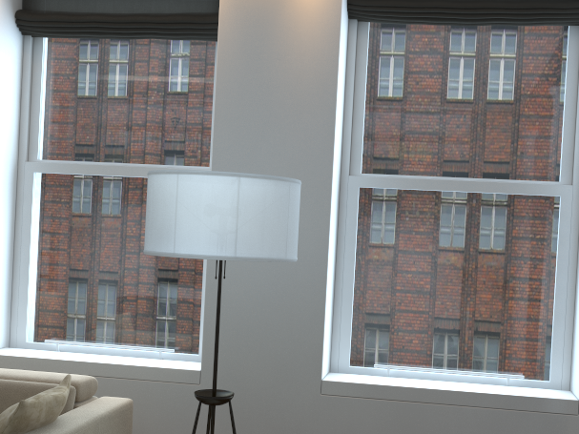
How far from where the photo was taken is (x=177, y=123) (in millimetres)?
5269

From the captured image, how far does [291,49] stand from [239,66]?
1.01 ft

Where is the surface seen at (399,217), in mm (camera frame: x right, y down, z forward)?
(647, 6, 4966)

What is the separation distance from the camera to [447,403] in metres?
4.55

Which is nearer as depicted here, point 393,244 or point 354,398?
point 354,398

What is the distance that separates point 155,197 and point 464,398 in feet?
6.73

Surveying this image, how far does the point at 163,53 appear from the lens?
5295 millimetres

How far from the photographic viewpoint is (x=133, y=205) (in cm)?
527

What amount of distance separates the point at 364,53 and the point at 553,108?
45.2 inches

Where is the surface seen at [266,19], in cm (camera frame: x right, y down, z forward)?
(-13, -111, 480)

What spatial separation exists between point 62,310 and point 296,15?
2315 millimetres

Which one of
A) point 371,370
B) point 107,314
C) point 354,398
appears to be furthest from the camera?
point 107,314

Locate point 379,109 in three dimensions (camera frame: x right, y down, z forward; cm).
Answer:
(53, -64, 504)

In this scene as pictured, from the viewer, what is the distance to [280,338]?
15.5 feet

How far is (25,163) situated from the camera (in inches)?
212

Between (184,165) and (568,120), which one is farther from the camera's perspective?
(184,165)

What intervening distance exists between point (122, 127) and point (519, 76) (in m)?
2.42

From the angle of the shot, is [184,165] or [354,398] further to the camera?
[184,165]

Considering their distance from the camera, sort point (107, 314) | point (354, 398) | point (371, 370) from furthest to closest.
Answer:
point (107, 314), point (371, 370), point (354, 398)

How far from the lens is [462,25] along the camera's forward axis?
4.90 m

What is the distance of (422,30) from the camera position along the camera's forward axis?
5.01 meters

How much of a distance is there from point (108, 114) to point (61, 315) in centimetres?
129

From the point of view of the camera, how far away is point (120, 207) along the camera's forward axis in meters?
5.28
